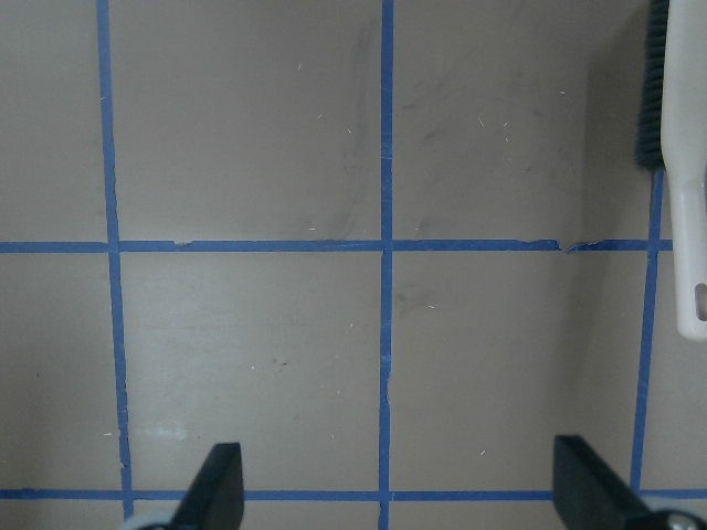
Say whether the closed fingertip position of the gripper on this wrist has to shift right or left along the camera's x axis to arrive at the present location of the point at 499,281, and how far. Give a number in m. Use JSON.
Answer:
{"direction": "right", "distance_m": 0.118}

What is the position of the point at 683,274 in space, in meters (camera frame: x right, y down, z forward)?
(0.245, 0.006, 0.382)

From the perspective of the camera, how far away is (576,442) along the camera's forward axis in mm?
137

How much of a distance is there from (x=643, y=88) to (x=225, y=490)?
0.46 metres

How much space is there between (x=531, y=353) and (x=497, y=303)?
2.28 inches

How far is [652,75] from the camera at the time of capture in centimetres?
43.1

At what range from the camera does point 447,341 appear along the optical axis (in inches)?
18.43

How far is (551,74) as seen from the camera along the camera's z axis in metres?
0.44

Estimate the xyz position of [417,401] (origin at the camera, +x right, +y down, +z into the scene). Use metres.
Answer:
(0.058, 0.125, 0.476)

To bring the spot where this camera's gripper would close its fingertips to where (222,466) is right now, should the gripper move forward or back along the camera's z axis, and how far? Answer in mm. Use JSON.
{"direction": "back", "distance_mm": 31}

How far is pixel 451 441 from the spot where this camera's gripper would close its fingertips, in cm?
34.7

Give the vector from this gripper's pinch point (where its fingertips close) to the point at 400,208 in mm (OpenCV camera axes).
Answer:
(28, -110, 292)

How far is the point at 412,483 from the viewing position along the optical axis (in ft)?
1.60

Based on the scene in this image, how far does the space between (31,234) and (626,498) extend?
497 mm

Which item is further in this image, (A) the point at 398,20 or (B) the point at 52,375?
(B) the point at 52,375

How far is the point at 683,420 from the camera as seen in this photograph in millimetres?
477

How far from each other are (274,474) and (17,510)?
0.836 ft

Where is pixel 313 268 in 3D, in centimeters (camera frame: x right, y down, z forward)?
(-3.7, 0.2, 46.0)

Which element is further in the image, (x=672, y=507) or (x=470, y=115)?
(x=672, y=507)

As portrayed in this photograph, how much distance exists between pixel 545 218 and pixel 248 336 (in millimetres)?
286

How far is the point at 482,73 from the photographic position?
43.6 cm

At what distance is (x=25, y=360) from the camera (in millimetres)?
473

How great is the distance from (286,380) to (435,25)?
33.7cm

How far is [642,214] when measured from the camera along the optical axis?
451 mm

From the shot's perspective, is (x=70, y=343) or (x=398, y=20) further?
(x=70, y=343)
